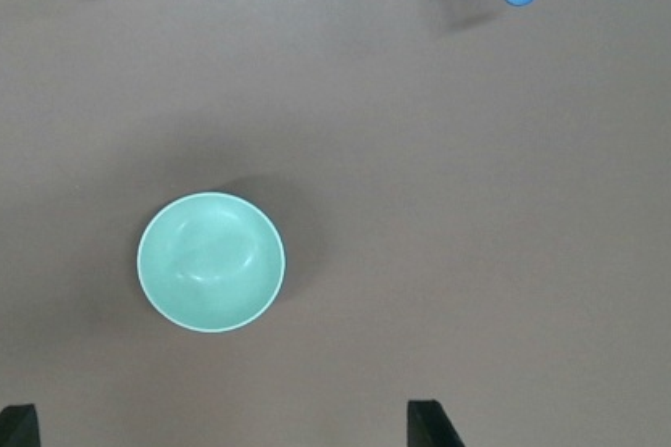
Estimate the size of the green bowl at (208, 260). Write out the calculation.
Actual size: about 13.5 cm
Edge pixels: (160, 211), (261, 312)
Apparent size = sqrt((261 - 160)^2 + (312 - 211)^2) = 143 px
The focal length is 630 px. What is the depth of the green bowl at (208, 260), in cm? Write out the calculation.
Depth = focal length * actual size / apparent size = 630 * 13.5 / 143 = 59.5 cm
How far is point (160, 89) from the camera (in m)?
0.58
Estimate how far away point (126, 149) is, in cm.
59.3
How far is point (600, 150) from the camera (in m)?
0.61
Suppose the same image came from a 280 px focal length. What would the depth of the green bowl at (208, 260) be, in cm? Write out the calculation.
Depth = focal length * actual size / apparent size = 280 * 13.5 / 143 = 26.4 cm
